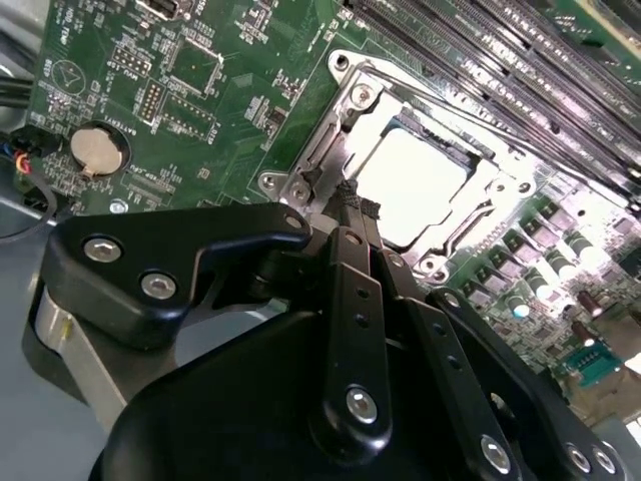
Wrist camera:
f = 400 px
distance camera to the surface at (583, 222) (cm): 17.9
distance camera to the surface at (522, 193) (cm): 16.9
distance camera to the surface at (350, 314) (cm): 8.3
